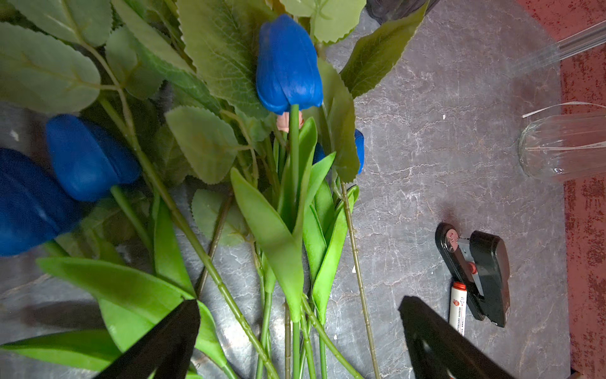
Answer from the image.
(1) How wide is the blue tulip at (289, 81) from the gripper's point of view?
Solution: 29mm
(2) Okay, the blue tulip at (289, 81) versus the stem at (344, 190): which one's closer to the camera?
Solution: the blue tulip
